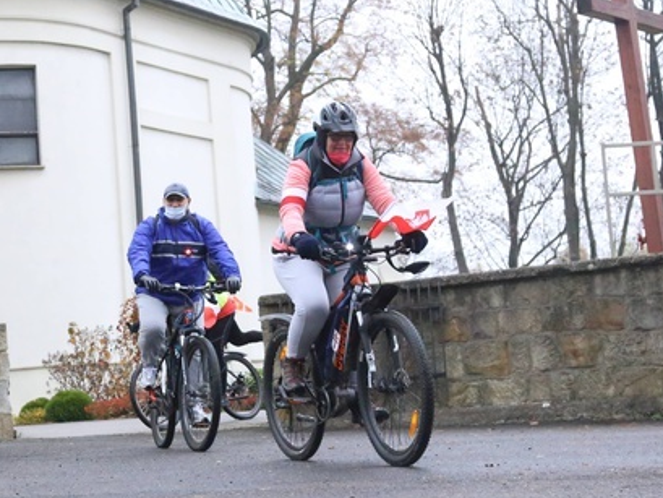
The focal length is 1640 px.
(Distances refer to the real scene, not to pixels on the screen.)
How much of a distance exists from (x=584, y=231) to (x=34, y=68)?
66.4 feet

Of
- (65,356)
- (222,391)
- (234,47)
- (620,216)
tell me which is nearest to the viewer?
(222,391)

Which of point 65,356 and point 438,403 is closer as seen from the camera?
point 438,403

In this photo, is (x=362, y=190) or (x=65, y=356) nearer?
(x=362, y=190)

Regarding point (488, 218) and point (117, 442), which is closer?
point (117, 442)

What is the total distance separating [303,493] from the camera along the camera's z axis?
7.79 meters

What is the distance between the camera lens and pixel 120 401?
2078cm

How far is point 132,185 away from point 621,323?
14.0m

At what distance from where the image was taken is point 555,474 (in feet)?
27.9

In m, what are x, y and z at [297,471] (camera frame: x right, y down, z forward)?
(-0.19, 1.24, 9.24)

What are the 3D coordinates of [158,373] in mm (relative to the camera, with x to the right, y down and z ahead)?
(-1282, 922, 12127)

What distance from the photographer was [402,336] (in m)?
8.79

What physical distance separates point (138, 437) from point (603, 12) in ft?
24.9

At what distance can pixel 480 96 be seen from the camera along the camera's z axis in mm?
43294

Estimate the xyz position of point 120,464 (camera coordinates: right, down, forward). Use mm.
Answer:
(-1385, 1416, 10793)

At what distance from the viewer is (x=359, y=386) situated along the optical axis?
30.0 ft

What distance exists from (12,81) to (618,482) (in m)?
19.2

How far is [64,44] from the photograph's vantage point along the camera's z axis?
25833 millimetres

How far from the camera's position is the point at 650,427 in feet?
41.7

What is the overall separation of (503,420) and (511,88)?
28781 millimetres

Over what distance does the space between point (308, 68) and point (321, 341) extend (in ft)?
118

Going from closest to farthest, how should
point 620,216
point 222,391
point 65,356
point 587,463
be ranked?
point 587,463 → point 222,391 → point 65,356 → point 620,216

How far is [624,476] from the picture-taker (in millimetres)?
8232
